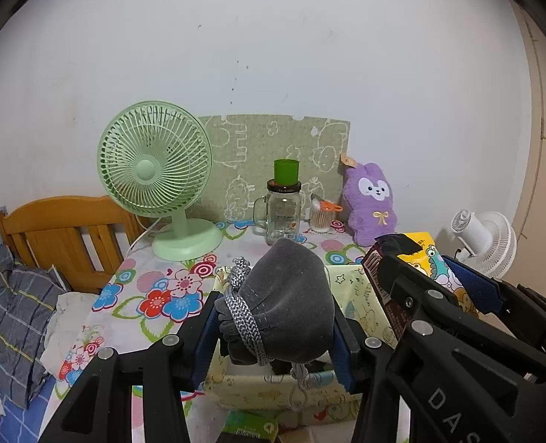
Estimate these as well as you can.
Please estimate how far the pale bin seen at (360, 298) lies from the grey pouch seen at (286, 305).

22.1 cm

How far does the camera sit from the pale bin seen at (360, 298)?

26.9 cm

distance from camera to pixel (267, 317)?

8.5 cm

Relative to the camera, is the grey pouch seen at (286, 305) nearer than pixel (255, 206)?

yes

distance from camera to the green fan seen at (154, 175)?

32.7 cm

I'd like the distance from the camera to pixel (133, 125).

29.1 cm

